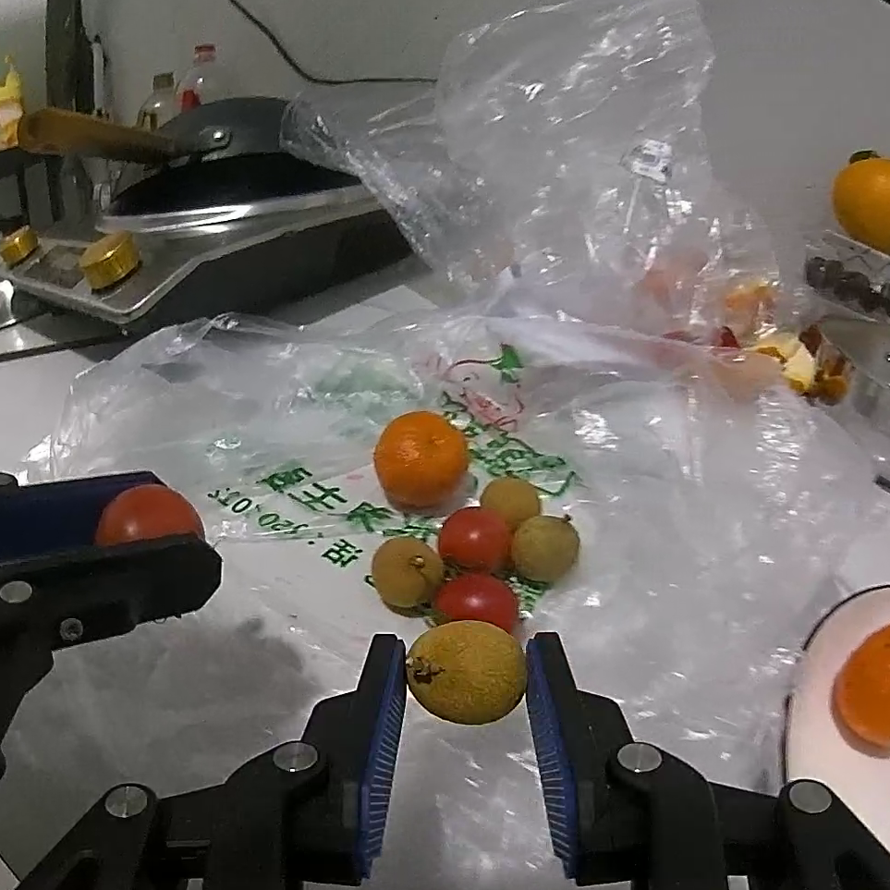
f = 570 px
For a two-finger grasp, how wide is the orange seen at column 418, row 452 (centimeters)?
3.9 cm
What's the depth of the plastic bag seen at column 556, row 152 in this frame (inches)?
12.0 in
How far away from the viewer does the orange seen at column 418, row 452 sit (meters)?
0.229 m
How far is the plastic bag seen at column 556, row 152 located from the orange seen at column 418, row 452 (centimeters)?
22.5 cm
